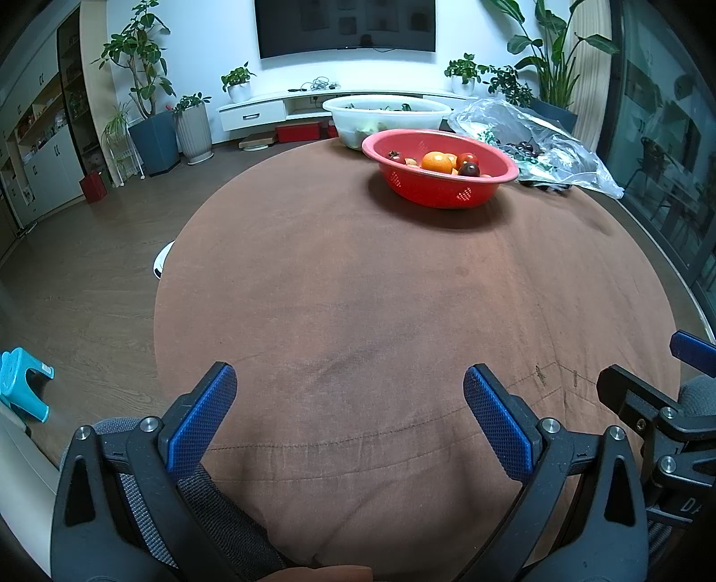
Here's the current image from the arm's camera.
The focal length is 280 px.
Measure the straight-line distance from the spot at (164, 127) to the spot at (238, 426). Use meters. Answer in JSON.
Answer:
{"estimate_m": 2.689}
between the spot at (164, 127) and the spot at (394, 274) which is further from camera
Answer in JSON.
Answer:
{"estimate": "spot at (164, 127)"}
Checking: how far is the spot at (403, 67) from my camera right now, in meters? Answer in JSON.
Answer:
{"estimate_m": 1.683}
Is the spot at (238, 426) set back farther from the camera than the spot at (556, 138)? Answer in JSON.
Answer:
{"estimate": false}
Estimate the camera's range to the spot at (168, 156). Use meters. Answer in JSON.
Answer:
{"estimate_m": 1.957}
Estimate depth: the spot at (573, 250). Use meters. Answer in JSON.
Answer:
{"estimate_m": 0.293}
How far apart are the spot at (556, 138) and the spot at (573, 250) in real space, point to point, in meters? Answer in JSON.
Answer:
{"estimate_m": 0.276}
